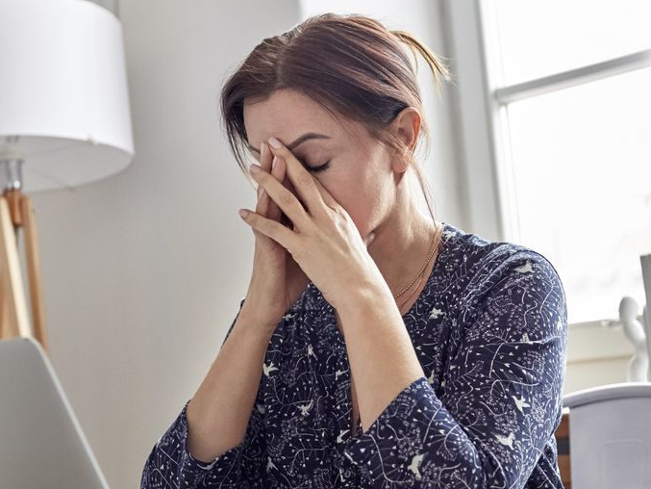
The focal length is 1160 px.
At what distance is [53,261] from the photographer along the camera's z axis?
231 centimetres

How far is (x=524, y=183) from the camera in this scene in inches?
78.2

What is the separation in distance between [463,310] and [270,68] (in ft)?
1.13

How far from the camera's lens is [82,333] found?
2239 mm

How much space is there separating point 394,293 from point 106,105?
809 millimetres

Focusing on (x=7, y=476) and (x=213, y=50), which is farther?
(x=213, y=50)

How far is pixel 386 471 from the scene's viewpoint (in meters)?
0.96

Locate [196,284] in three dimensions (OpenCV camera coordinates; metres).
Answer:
(-0.22, 0.07, 2.00)

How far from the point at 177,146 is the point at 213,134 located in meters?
0.10

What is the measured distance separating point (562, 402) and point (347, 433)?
0.73ft

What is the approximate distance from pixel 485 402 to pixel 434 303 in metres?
0.25

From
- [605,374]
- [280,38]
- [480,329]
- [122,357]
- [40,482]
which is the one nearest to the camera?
[40,482]

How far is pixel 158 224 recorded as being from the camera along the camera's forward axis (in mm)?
2081

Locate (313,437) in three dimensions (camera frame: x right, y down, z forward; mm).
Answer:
(-13, 203, 1233)

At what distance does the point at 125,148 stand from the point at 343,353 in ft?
2.73

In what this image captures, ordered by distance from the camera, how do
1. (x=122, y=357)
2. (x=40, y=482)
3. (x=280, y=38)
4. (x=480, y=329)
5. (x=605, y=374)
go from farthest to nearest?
(x=122, y=357) → (x=605, y=374) → (x=280, y=38) → (x=480, y=329) → (x=40, y=482)

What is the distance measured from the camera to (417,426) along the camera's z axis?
3.16ft

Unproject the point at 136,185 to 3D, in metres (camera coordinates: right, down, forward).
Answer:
(-0.35, -0.11, 2.13)

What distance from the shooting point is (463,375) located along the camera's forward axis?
3.53 ft

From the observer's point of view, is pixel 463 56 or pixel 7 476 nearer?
pixel 7 476

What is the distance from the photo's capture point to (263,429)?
1270mm

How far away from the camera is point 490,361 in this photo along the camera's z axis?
106 cm
